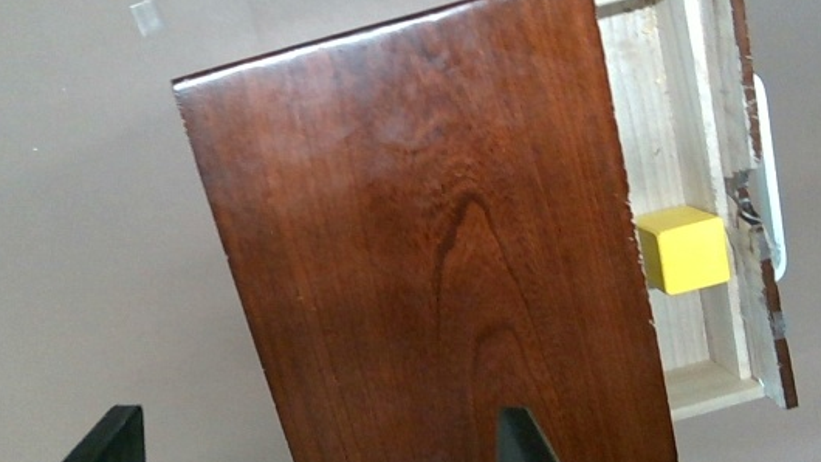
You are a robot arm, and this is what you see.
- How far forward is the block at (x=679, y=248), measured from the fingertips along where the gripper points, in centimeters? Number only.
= 26.4
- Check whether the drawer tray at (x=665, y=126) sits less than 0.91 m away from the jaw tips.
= Yes.
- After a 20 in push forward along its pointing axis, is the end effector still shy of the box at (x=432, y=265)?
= No.
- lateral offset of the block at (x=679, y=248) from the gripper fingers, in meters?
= 0.238 right
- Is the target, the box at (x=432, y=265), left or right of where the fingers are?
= right
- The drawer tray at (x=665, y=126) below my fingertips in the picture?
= No.
